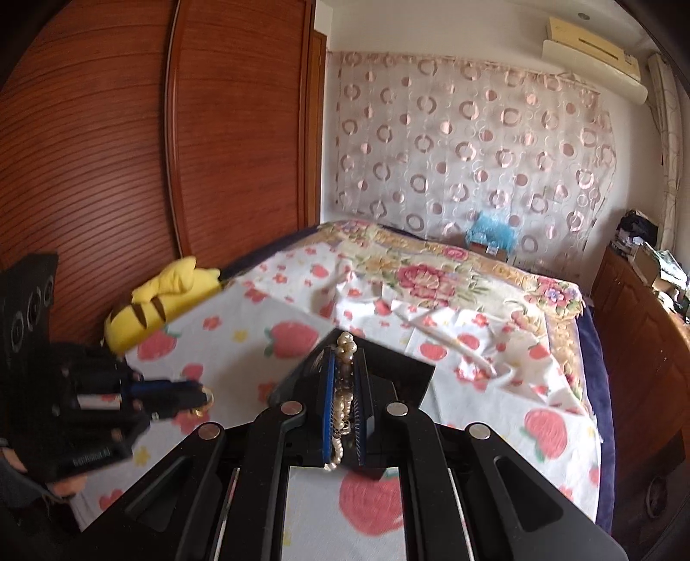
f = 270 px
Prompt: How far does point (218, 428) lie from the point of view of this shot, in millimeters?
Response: 67 mm

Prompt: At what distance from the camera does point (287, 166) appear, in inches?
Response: 46.0 in

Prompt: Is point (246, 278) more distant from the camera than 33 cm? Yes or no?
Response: Yes

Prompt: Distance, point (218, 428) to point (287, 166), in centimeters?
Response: 129.5 cm

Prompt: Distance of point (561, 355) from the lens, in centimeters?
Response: 68.1 cm

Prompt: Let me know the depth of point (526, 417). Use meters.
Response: 0.251 m

